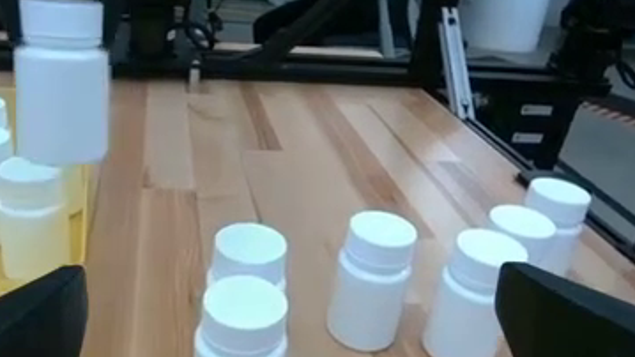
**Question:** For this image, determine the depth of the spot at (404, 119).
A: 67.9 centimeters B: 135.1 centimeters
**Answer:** A

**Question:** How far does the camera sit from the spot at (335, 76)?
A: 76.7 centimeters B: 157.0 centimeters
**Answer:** A

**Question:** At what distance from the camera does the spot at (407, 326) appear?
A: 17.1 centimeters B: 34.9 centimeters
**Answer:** B

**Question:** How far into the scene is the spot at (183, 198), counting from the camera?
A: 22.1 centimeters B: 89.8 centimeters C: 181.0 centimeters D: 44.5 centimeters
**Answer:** D

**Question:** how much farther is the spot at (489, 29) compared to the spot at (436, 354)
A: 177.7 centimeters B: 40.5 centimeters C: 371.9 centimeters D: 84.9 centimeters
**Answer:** C

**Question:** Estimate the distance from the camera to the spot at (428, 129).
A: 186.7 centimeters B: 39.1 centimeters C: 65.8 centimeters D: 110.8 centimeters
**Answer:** C

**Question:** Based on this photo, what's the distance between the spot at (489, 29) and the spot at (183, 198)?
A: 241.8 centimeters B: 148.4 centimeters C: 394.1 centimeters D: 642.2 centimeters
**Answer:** C

